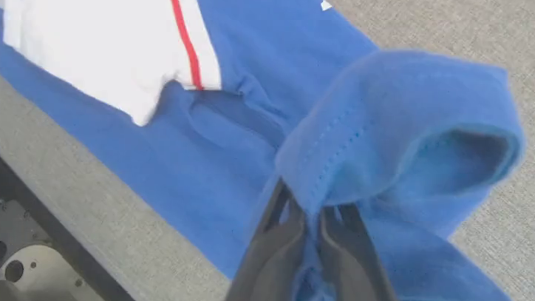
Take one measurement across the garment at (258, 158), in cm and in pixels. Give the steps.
Real size ≈ 15.8 cm
Opposite edges: (201, 249), (345, 20)
Size in the image = √((345 - 201)² + (249 - 20)²) = 271 px
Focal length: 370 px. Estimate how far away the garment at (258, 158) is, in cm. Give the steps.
Depth = focal length × real size / size in the image = 370 × 15.8 / 271 = 21.6 cm
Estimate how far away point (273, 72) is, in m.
0.21
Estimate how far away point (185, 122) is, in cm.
21.3
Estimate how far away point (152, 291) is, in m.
0.23
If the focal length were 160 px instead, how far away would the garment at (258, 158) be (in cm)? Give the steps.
Depth = focal length × real size / size in the image = 160 × 15.8 / 271 = 9.3 cm
